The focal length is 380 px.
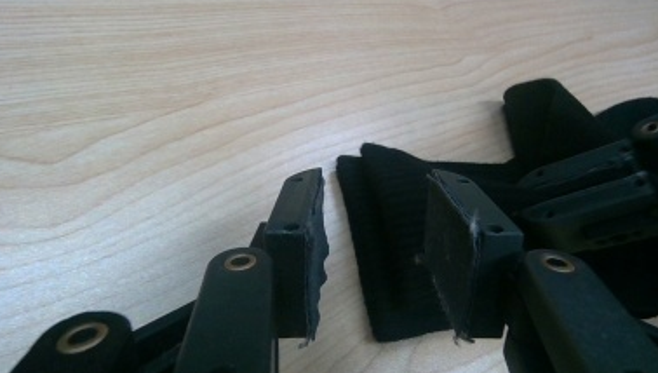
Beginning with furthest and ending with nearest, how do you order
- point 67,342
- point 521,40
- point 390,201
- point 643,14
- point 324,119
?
point 643,14
point 521,40
point 324,119
point 390,201
point 67,342

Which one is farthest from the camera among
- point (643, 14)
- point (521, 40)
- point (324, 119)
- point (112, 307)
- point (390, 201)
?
point (643, 14)

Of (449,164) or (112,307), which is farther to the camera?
(449,164)

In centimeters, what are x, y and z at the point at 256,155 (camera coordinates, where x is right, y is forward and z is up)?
(-3.0, 15.8, 1.3)

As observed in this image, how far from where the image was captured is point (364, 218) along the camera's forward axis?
0.145 meters

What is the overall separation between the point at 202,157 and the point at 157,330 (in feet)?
0.313

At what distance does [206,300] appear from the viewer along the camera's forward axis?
0.199ft

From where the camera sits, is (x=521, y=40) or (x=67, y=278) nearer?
(x=67, y=278)

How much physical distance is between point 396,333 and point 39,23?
7.64 inches

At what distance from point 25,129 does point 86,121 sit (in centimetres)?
1.9

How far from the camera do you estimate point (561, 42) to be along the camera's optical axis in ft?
0.938

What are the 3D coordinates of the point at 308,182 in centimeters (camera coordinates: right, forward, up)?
(-0.5, 9.5, 0.1)

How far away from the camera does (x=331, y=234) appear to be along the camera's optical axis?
14.6 cm

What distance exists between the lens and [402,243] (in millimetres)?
124

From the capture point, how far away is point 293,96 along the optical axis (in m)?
0.181

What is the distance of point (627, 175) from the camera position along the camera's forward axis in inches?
4.60

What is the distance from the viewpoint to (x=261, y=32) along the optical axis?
0.200 m

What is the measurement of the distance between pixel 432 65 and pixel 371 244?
0.447ft

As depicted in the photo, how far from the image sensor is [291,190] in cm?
9.0

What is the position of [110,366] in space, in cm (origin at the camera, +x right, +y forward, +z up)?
(-2.9, 5.1, -2.4)

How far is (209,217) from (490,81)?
0.615 ft

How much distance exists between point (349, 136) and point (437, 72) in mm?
84

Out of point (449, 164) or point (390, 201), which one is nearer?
point (390, 201)
